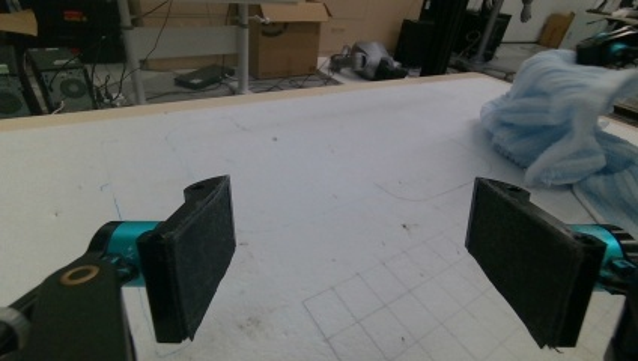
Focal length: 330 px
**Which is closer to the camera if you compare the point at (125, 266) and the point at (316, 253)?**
the point at (125, 266)

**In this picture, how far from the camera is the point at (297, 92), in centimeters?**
44.1 centimetres

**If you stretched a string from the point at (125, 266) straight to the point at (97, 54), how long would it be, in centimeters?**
259.1 centimetres

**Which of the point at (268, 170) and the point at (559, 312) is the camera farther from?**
the point at (268, 170)

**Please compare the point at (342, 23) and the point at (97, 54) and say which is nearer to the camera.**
the point at (97, 54)

